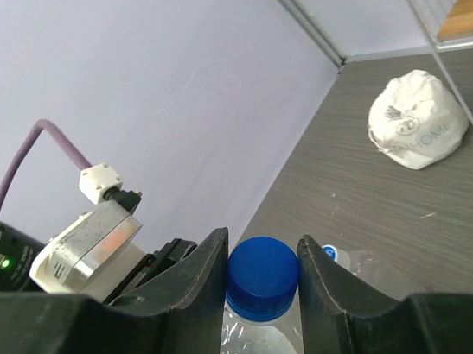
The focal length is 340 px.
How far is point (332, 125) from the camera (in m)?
0.803
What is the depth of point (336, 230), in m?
0.639
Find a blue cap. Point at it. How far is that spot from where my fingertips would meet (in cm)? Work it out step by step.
Where the fingertips would meet: pixel (262, 239), depth ~ 14.9 cm
Blue cap: pixel (263, 267), depth ~ 13.1 cm
Ahead = object depth - fingertip depth = 13.1 - 14.9 = -1.8 cm
Right of the fingertips ~ 0.0 cm
Down from the fingertips ~ 0.9 cm
Distance = sqrt(ahead**2 + right**2 + down**2) = sqrt((-1.8)**2 + 0.0**2 + 0.9**2) = 2.0 cm
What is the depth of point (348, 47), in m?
0.885
